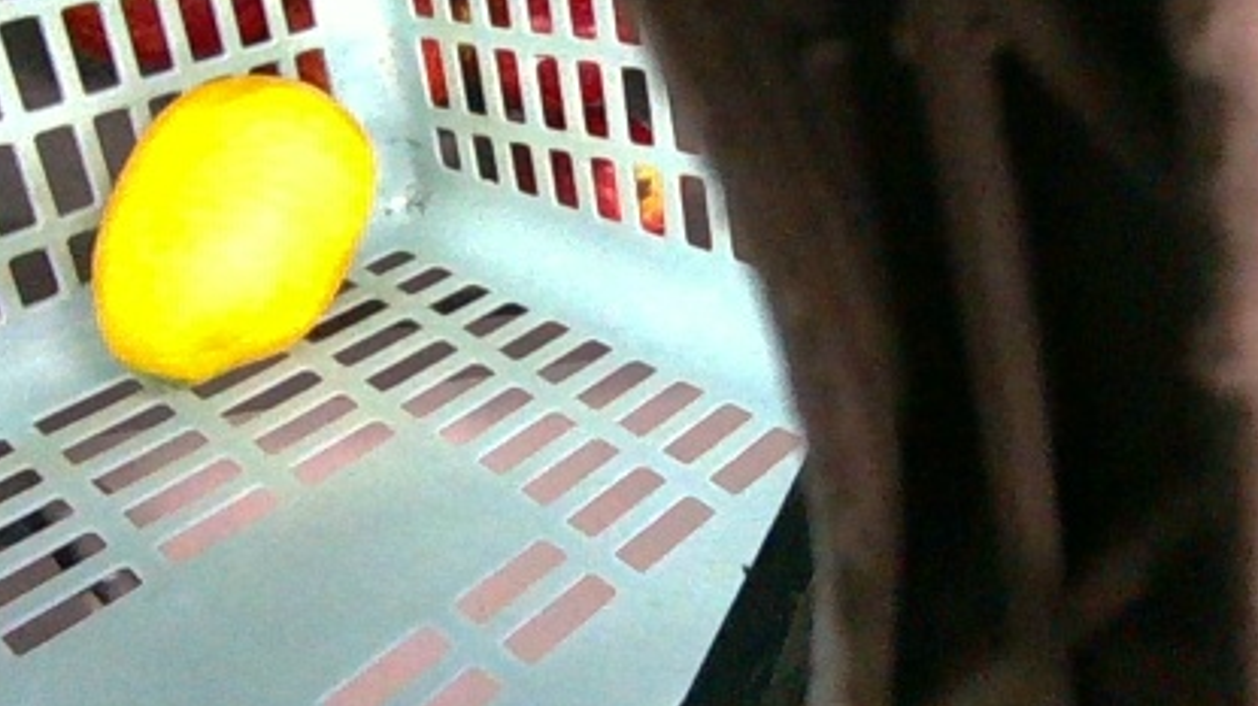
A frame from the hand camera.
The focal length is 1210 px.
How wide is the lemon at (237, 225) from the gripper's point of view, in cm? Reply in plain English.
Looks like 5.8 centimeters.
Which is at a greater distance from the camera, the lemon at (237, 225) or the basket at (450, 646)? Reply in plain English.
the lemon
What is the distance between the lemon at (237, 225) and the basket at (450, 646), measured point to point, in cm? Reply in plain English.
I get 11.8 centimeters.
